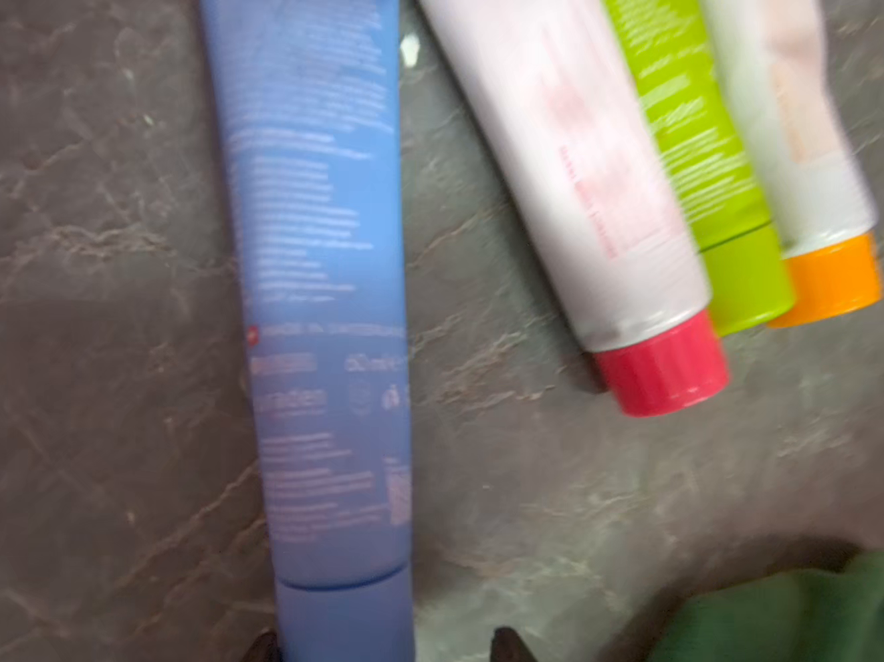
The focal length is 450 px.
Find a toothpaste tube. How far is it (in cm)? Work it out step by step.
Pixel: (327, 312)
Edge pixels: (246, 354), (407, 350)
Apparent size = √((407 − 246)² + (354 − 350)²) = 161 px
Real size ≈ 3.4 cm
Distance from the camera = focal length × real size ÷ apparent size = 450 × 3.4 ÷ 161 = 9.5 cm
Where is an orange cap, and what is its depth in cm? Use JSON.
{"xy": [831, 281], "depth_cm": 12.8}
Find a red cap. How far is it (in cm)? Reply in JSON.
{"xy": [665, 365], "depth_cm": 11.0}
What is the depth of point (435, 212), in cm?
11.8
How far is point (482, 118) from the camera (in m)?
0.112
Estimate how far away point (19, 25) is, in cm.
9.1
